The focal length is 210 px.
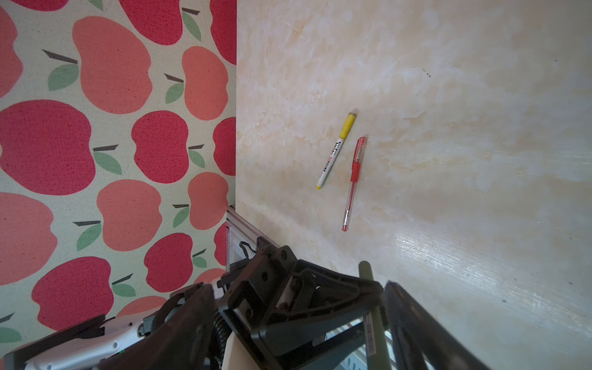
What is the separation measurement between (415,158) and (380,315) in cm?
20.3

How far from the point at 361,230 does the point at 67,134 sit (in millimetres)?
632

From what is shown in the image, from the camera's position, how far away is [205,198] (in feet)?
2.214

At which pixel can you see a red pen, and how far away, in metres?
(350,198), 0.346 metres

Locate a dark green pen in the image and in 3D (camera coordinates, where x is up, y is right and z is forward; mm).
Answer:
(373, 320), at (-79, 44, 121)

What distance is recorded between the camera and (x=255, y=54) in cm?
52.3

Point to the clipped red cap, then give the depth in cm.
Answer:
(359,149), 32.2 cm

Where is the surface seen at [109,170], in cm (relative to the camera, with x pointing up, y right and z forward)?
(1.2, -46.1, 50.2)

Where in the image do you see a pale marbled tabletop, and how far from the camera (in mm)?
(464, 128), 230 mm

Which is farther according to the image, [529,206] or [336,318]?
[529,206]

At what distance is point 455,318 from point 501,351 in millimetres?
43

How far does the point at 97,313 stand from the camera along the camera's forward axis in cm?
54.2

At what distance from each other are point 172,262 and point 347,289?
685 millimetres

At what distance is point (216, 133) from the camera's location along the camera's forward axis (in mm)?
658

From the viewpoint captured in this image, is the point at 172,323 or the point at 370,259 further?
the point at 370,259

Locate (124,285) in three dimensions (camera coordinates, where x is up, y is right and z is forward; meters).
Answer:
(-0.282, -0.482, 0.570)

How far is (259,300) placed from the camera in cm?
16.0

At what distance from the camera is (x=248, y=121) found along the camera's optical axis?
1.893 ft

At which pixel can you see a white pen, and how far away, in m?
(331, 160), 0.362 m

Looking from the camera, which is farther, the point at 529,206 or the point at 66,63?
the point at 66,63

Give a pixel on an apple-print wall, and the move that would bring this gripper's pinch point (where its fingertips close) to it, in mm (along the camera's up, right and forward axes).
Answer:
(112, 128), offset (156, -444, 397)

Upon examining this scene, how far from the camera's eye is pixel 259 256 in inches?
7.02

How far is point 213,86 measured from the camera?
627 mm
